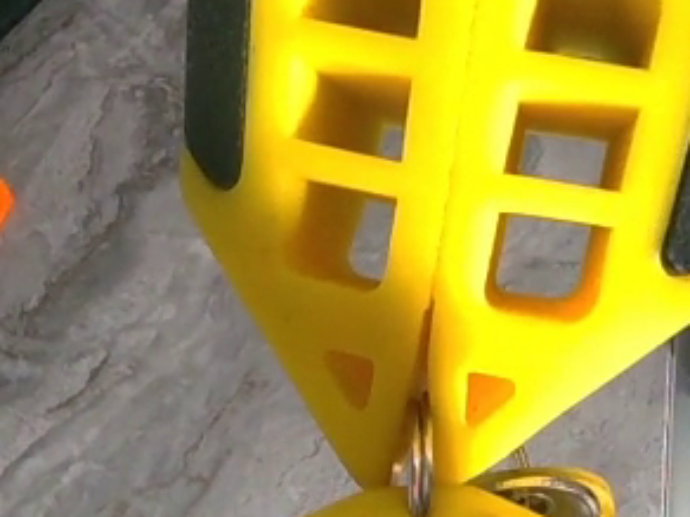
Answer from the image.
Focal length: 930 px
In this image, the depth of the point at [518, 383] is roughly 86 millimetres.
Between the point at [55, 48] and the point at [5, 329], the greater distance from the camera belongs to the point at [55, 48].
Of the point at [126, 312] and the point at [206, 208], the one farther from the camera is the point at [126, 312].
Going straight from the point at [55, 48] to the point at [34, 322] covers 267 millimetres.
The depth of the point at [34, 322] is 496 millimetres.
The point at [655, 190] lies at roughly 77 millimetres from the camera.
